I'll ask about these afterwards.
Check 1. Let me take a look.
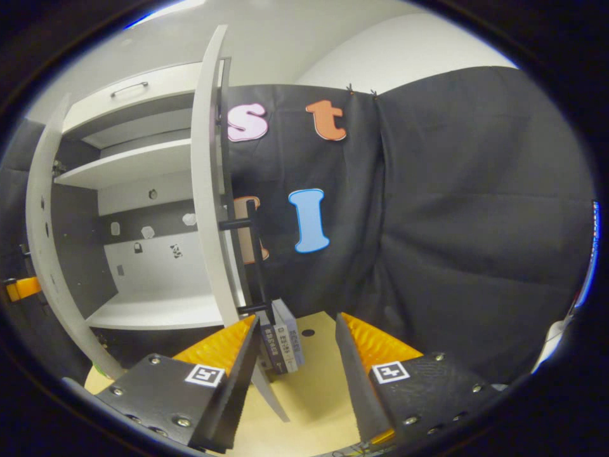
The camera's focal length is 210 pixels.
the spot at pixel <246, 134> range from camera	21.8 centimetres
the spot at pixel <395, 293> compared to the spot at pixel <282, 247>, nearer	The spot at pixel <282, 247>
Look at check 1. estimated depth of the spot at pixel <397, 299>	30.3 centimetres
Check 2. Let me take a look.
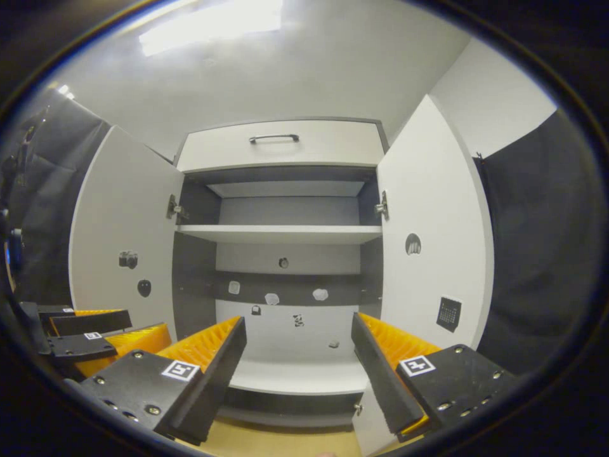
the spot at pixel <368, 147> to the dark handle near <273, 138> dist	23.2 centimetres
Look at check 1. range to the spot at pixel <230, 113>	20.8 centimetres
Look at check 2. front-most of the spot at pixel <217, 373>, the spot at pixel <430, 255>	The spot at pixel <217, 373>
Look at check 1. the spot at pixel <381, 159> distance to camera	26.9 centimetres
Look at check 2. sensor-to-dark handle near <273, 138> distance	44.7 centimetres
